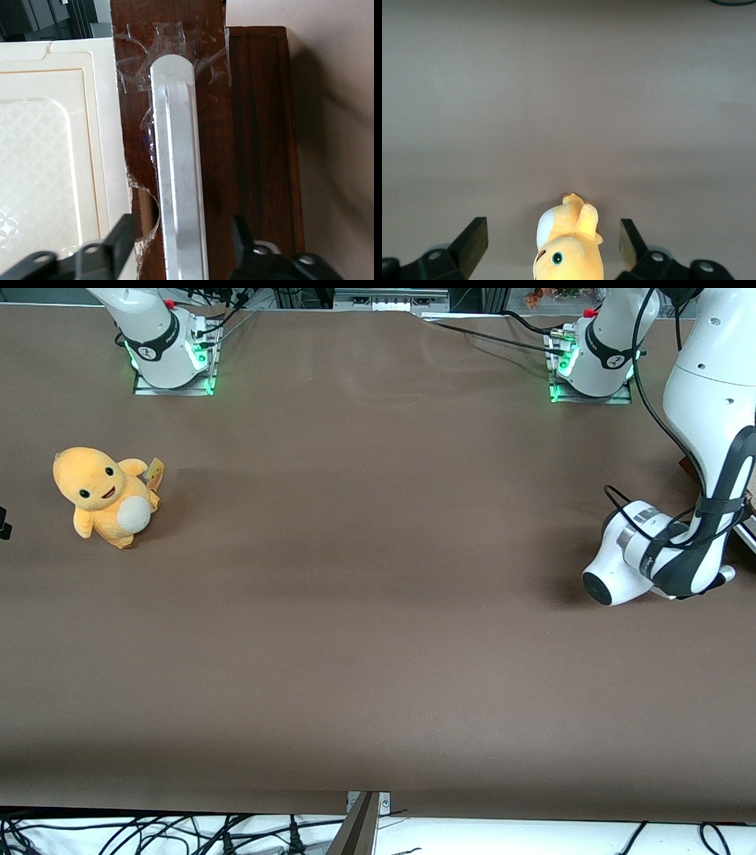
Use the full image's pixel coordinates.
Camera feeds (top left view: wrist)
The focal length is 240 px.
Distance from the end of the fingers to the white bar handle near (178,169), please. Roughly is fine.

Around 4 centimeters

